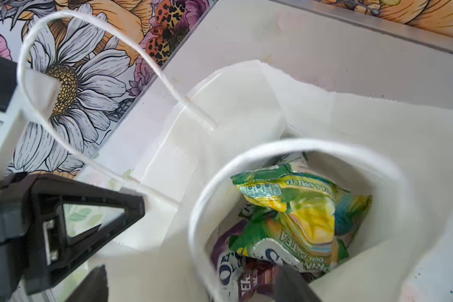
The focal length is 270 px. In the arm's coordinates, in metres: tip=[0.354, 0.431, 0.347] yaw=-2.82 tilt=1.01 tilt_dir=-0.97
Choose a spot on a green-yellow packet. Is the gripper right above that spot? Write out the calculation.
Green-yellow packet: at (292, 215)
Spot straight below the gripper: (283, 280)
Error right in the picture: about 0.032 m
Error up in the picture: about 0.051 m
Picture right, in the arm's axes = (cos(yaw), sin(yaw)) = (cos(-2.82), sin(-2.82)) = (-0.949, -0.316)
Picture up, in the arm's axes = (-sin(yaw), cos(yaw)) = (0.316, -0.949)
Move = error right * picture right + error up * picture up = 0.032 * (-0.949, -0.316) + 0.051 * (0.316, -0.949) = (-0.014, -0.059) m
Target = tip + move = (0.354, 0.431) + (-0.014, -0.059) = (0.340, 0.372) m
Length of the move = sqrt((-0.014)^2 + (-0.059)^2) = 0.061 m
Lined up (within 0.02 m)? 0.061 >= 0.02, so no
